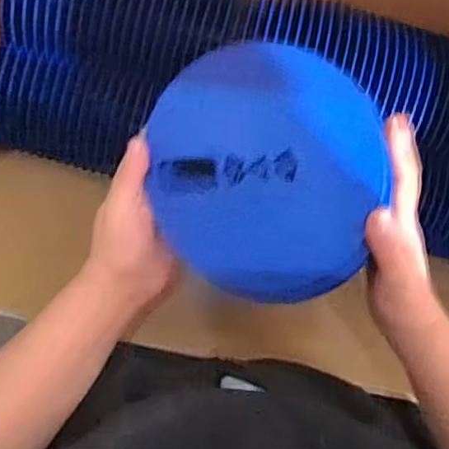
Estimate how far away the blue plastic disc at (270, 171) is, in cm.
41.4
